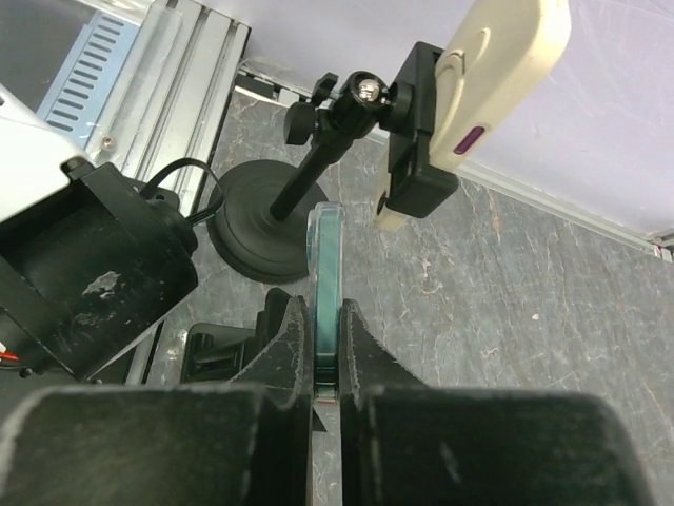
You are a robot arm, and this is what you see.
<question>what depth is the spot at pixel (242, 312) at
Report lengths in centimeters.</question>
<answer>Approx. 33 cm</answer>
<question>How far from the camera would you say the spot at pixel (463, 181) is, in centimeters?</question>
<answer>Approx. 49 cm</answer>
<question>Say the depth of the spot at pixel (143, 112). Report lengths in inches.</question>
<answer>Approx. 14 in</answer>
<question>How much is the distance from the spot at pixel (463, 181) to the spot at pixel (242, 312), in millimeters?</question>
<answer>Approx. 305 mm</answer>
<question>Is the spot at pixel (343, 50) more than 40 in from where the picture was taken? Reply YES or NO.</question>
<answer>NO</answer>
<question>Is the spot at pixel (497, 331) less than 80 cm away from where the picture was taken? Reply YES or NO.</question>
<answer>YES</answer>
